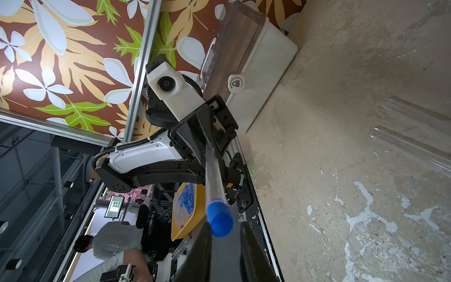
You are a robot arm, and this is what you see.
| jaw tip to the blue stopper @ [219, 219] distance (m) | 0.007 |
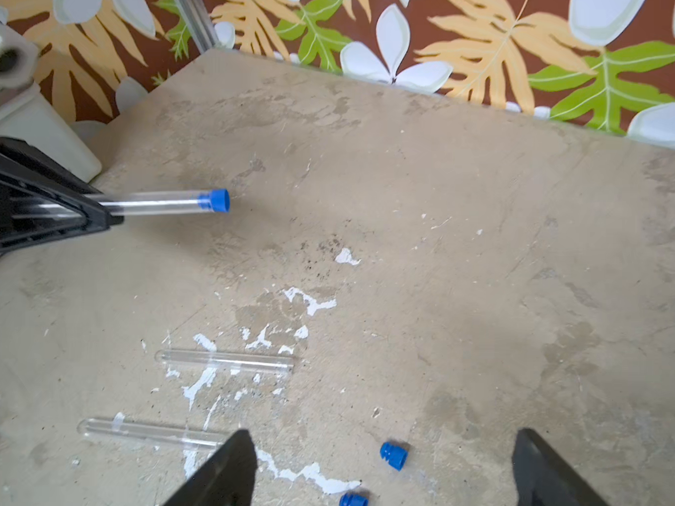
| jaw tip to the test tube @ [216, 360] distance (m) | 0.306 |
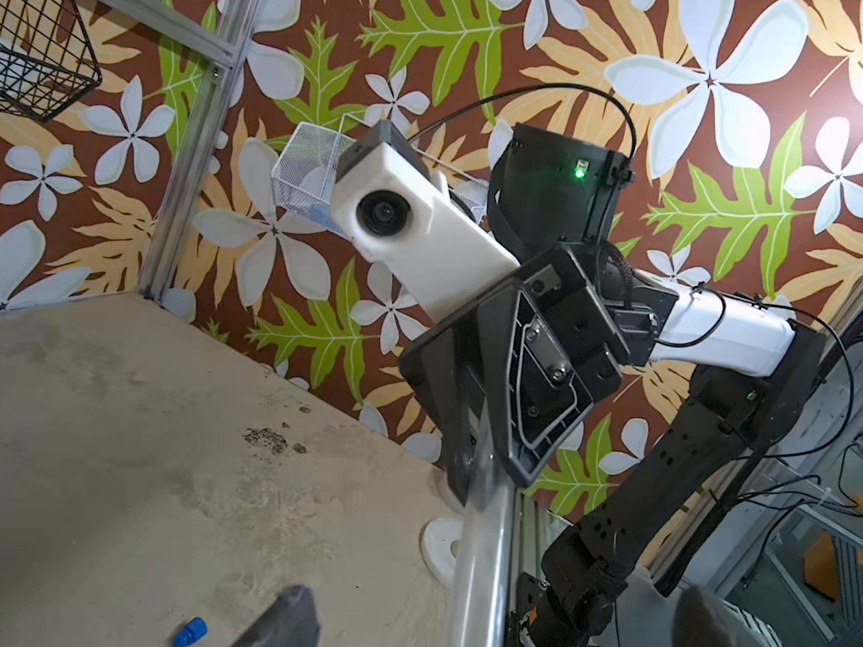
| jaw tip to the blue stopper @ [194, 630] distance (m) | 0.406 |
